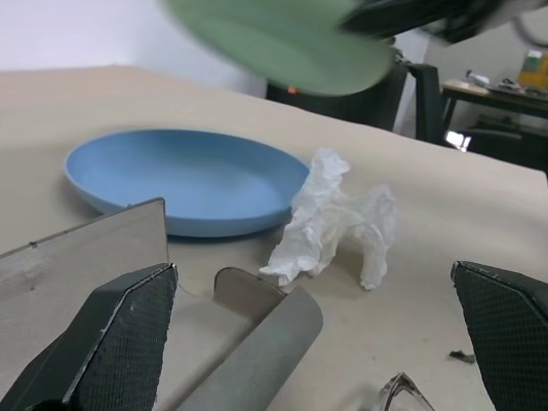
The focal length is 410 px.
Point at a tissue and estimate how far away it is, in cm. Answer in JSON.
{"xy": [326, 218], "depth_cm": 23.8}
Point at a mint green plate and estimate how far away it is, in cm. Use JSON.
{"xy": [283, 36], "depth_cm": 27.0}
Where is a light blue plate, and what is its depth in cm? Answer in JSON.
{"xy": [226, 185], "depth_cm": 34.3}
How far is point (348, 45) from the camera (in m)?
0.268
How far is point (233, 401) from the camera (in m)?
0.133
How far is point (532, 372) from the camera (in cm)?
6.8
